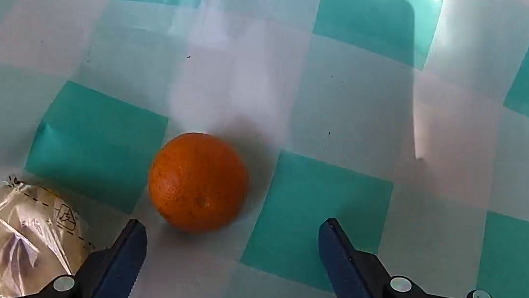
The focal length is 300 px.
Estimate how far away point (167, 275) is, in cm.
11.7
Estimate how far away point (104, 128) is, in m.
0.13
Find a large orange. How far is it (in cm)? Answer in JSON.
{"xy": [197, 180], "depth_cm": 10.7}
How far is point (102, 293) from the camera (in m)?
0.07
